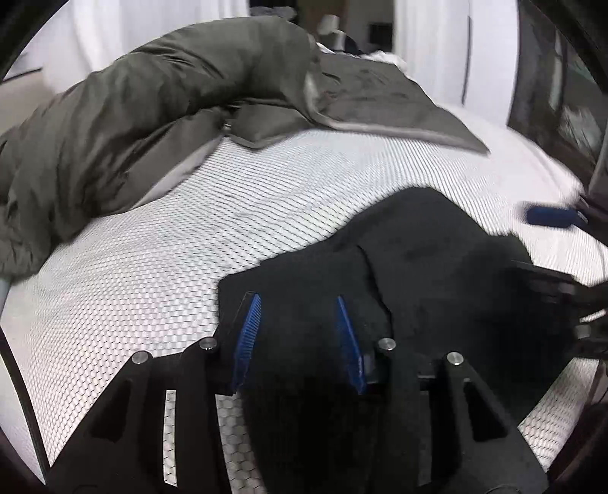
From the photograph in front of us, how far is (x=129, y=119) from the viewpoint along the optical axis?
32.5 centimetres

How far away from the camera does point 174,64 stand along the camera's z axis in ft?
1.217

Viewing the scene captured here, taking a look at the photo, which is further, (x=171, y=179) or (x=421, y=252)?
(x=171, y=179)

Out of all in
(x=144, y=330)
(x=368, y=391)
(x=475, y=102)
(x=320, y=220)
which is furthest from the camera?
(x=475, y=102)

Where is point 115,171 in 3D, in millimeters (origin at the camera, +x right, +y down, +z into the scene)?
(-346, -142, 334)

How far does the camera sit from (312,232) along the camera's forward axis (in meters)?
0.282

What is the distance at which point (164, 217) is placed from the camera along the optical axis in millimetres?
328

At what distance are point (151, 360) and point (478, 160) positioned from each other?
2.103 feet

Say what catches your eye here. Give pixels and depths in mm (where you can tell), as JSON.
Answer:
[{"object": "bed", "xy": [160, 274], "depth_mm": 244}, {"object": "pants", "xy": [437, 266]}, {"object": "rumpled grey duvet", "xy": [152, 114], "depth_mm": 368}]

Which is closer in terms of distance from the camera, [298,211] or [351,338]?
[351,338]

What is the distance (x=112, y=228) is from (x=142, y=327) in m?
0.239

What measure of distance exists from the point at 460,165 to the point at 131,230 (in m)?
0.637

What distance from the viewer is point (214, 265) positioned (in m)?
0.251

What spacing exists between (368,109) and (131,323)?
65.6 centimetres

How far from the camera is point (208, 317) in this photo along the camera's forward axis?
0.205 meters

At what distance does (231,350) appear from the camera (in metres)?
0.075

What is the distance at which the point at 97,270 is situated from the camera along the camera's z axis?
24.8cm

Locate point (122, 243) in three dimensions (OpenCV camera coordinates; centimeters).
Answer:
(-26.6, -0.3, 28.8)
